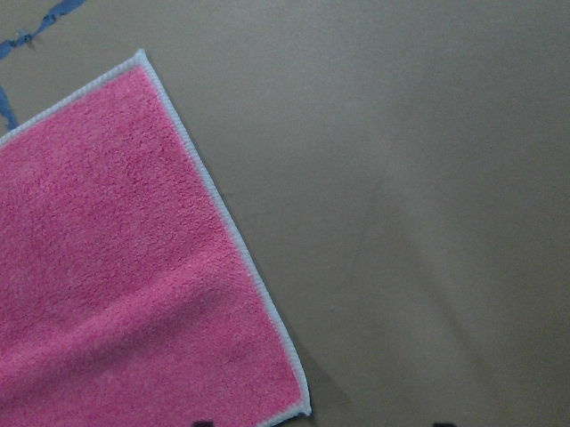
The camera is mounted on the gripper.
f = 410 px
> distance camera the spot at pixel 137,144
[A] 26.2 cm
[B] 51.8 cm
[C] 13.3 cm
A
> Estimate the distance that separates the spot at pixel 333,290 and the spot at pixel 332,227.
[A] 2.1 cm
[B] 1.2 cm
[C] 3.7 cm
C
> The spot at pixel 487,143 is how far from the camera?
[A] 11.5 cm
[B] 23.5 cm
B
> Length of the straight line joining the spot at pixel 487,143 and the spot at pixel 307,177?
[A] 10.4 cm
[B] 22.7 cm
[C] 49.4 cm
A
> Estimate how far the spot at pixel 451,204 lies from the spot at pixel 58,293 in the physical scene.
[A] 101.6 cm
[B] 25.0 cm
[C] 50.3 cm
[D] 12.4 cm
B
